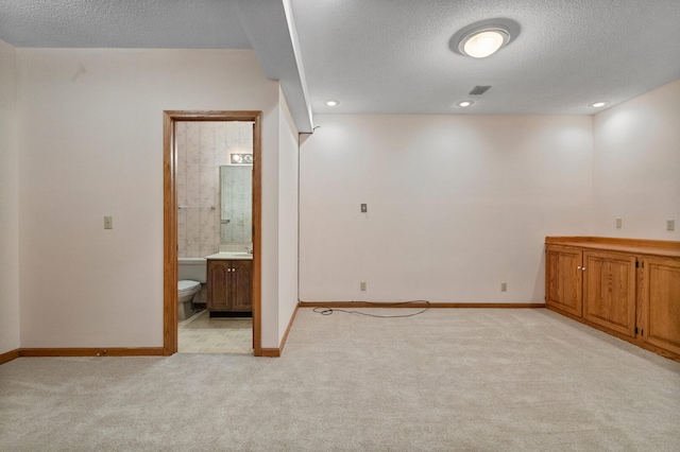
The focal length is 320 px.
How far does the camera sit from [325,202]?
421 cm

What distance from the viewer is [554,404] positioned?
193 cm

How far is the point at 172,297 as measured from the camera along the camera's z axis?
268 centimetres

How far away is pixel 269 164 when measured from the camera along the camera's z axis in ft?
8.79

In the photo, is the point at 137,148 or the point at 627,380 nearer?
the point at 627,380

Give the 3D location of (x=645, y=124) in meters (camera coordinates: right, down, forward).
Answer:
(3.30, -1.10, 3.47)

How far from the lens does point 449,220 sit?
13.8 feet

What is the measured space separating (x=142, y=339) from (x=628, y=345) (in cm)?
426

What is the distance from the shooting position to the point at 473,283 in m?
4.21

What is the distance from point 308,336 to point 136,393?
1446 millimetres

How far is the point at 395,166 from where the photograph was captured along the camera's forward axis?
166 inches

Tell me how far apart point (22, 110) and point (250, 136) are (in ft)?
7.67

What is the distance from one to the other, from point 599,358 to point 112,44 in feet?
15.4

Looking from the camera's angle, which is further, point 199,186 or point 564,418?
point 199,186

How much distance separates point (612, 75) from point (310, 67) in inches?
112

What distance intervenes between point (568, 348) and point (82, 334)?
4134 mm

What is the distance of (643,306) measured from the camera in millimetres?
2859

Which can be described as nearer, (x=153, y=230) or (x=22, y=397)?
(x=22, y=397)

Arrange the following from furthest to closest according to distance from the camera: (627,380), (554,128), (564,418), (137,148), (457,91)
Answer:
(554,128), (457,91), (137,148), (627,380), (564,418)

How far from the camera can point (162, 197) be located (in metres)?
2.66

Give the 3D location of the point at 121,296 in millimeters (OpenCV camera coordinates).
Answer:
(-1808, 585, 2660)

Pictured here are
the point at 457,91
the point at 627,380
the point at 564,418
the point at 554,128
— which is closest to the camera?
the point at 564,418

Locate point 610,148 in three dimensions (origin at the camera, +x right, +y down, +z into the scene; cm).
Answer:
(331, -95, 393)
